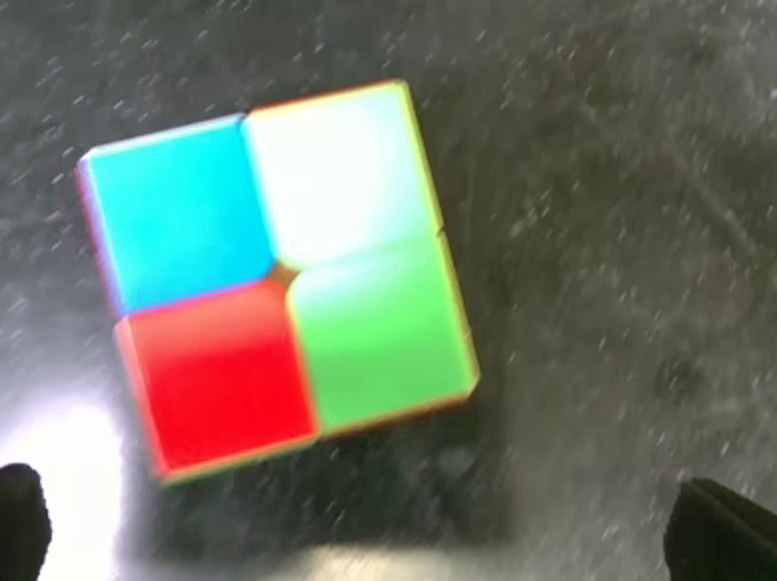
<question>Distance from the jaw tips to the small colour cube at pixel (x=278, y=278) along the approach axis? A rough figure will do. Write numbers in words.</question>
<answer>Fifteen millimetres</answer>
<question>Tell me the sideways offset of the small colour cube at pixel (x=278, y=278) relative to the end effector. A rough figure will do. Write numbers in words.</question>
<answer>Thirteen millimetres left</answer>
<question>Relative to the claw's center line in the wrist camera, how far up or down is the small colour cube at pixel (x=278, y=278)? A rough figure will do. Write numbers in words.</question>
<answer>Twenty-seven millimetres up</answer>
